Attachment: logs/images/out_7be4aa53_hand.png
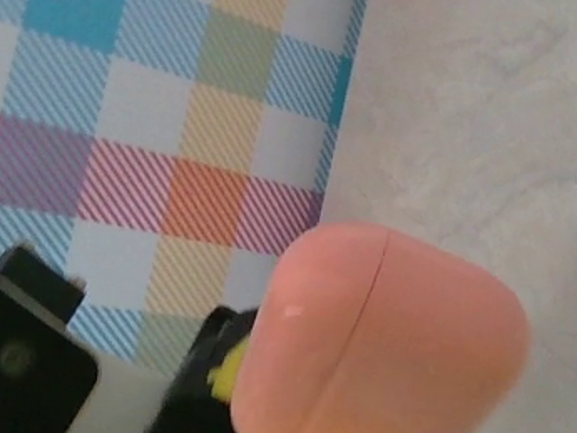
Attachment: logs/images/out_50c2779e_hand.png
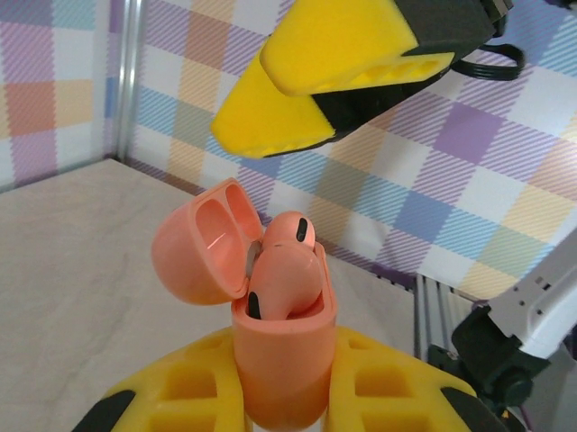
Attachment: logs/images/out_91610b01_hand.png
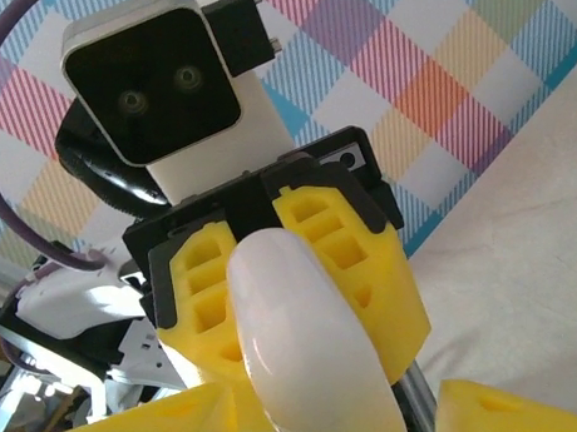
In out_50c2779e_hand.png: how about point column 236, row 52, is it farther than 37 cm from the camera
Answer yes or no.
Yes.
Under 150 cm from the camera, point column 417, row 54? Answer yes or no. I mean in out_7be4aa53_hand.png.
Yes.
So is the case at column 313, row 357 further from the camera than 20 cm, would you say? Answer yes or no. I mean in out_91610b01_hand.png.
No.
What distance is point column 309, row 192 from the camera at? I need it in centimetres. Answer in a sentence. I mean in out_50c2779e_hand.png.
Seen from the camera, point column 309, row 192 lies at a depth of 75.9 cm.
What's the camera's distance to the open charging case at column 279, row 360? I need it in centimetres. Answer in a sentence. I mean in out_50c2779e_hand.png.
The estimated depth of the open charging case at column 279, row 360 from the camera is 6.3 cm.
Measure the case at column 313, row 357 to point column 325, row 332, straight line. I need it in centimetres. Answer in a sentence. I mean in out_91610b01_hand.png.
Between the case at column 313, row 357 and point column 325, row 332, the distance is 0.5 cm.
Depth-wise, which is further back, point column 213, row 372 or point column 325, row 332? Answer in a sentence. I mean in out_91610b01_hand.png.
As for point column 213, row 372 and point column 325, row 332, the farther away is point column 213, row 372.
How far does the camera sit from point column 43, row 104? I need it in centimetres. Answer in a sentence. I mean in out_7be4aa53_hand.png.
Looking through the camera, point column 43, row 104 is about 69.3 cm away.
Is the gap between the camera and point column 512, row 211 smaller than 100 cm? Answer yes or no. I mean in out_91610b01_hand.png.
Yes.
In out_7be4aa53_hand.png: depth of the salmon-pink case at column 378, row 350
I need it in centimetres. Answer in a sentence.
The estimated depth of the salmon-pink case at column 378, row 350 from the camera is 10.0 cm.
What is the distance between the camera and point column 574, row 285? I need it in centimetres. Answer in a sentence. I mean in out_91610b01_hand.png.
The distance from the camera to point column 574, row 285 is 47.7 cm.
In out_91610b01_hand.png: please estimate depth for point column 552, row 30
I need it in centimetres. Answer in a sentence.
From the lens, point column 552, row 30 is about 71.0 cm away.
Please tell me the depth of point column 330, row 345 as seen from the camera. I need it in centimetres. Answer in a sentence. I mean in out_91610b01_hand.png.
The estimated depth of point column 330, row 345 from the camera is 8.4 cm.
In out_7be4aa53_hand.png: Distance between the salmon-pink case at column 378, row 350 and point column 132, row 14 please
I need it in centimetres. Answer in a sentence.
The distance separating the salmon-pink case at column 378, row 350 and point column 132, row 14 is roughly 68.8 cm.
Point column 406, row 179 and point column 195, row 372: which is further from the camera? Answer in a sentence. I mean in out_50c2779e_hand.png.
Between point column 406, row 179 and point column 195, row 372, the more distant from the lens is point column 406, row 179.
